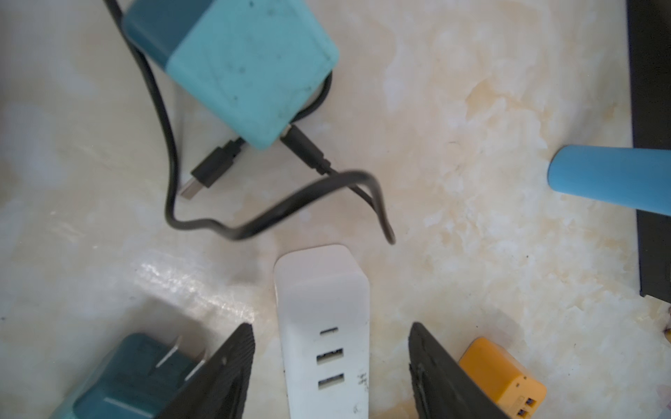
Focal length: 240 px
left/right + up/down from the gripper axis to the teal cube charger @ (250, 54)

Left by 2 cm and up by 9 cm.

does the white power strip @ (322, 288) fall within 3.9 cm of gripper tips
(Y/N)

Y.

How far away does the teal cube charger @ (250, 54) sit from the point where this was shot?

7 cm.

